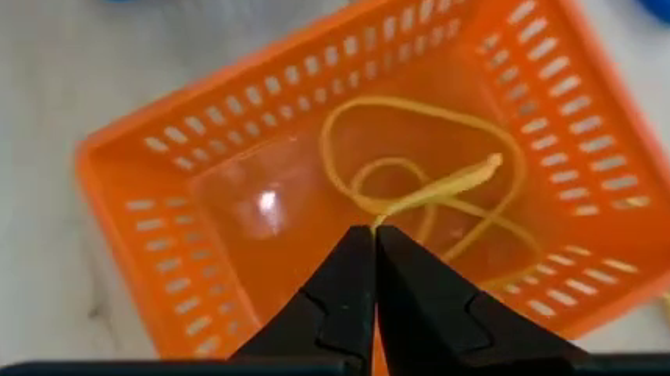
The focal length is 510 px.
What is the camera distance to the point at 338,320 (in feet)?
0.22

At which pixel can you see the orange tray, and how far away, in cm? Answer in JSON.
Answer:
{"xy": [152, 156], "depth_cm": 16.5}

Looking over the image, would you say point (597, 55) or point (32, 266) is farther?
point (32, 266)

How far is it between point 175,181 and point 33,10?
101 millimetres

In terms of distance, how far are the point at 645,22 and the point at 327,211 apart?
0.499 ft

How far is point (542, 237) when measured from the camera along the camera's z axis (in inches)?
7.60

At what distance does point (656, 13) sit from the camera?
20.0cm

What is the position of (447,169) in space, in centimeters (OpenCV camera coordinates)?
(4.4, -0.7, 19.8)

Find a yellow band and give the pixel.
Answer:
[424,188]

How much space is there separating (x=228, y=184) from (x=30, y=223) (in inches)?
3.24

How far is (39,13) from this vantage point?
208mm

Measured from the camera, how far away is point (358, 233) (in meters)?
0.10

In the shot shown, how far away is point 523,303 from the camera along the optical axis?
0.584 feet

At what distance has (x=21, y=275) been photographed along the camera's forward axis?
202 mm

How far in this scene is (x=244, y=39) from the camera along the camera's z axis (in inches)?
8.12

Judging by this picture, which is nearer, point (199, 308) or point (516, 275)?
point (199, 308)

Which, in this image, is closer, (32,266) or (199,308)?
(199,308)

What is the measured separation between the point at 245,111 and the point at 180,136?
23 millimetres

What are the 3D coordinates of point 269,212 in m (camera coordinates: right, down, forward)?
(-0.026, 0.010, 0.198)
